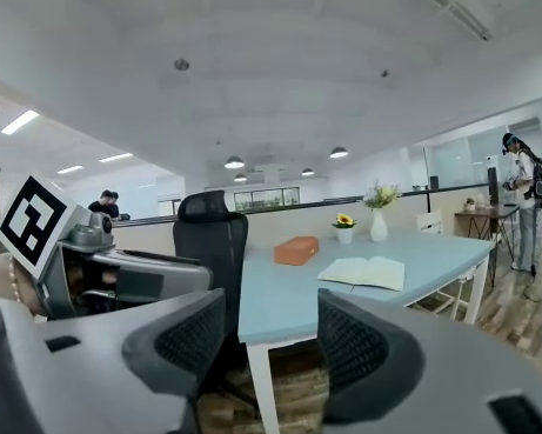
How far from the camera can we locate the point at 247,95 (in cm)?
323.4

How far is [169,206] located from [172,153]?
1.573 m

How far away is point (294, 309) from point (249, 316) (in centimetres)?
11.9

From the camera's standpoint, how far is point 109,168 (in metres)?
3.980

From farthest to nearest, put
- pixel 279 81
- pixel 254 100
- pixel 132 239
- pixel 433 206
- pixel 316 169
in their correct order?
pixel 316 169, pixel 254 100, pixel 279 81, pixel 433 206, pixel 132 239

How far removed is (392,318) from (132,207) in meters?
5.758

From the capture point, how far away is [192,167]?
489.5 centimetres

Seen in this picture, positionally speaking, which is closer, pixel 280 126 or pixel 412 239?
pixel 412 239

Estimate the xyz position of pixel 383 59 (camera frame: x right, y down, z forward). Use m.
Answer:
(2.118, -2.882, 2.233)

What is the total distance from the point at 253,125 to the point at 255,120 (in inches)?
7.46

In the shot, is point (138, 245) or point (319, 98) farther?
point (319, 98)

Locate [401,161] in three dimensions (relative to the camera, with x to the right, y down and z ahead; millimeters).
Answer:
(3423, -1397, 3888)

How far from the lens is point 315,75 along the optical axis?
2821 mm

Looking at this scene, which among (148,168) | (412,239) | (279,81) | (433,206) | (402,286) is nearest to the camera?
(402,286)

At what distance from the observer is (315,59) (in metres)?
2.384

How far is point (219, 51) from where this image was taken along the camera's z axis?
2007 mm

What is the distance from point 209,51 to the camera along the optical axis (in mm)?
1965

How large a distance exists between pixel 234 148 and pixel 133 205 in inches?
131.89

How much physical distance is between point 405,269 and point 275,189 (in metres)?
5.751

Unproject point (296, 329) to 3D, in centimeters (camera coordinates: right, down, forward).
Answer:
(6.0, 26.5, 37.9)

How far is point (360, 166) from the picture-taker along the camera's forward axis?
5213 mm

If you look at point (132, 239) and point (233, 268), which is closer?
point (233, 268)

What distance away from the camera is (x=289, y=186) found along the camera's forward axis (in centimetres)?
621.6
